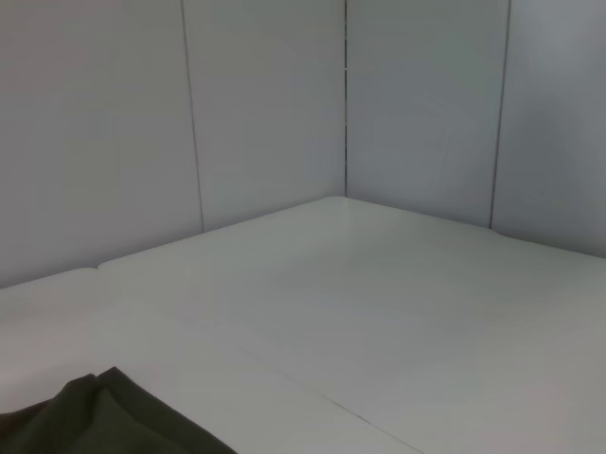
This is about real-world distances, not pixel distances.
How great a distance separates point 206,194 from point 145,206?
0.13m

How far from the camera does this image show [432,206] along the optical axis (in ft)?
3.77

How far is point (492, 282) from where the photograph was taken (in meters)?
0.84

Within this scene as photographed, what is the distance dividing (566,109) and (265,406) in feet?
2.20

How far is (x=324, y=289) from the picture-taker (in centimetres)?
83.2

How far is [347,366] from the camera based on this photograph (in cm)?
63.2

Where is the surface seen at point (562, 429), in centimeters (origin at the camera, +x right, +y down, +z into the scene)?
(22.8, 18.1, 52.0)

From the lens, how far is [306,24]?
1.15 meters

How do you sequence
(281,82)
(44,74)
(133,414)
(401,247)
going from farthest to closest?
(281,82), (401,247), (44,74), (133,414)

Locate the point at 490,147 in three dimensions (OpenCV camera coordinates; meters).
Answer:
(0.321, -0.145, 1.021)

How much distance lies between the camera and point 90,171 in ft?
3.10

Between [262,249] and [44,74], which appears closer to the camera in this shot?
[44,74]

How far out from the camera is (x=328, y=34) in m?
1.19

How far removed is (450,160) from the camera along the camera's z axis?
3.575 feet

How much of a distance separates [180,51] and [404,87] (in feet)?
1.41

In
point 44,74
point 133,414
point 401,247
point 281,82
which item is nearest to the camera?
point 133,414

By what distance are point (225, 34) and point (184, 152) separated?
0.742 ft

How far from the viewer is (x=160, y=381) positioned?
61.5 centimetres

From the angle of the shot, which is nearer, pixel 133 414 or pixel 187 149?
pixel 133 414

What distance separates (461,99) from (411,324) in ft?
1.64

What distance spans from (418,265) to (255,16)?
1.812 feet

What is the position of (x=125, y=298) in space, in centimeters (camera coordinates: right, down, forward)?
(-26.2, 9.9, 82.6)
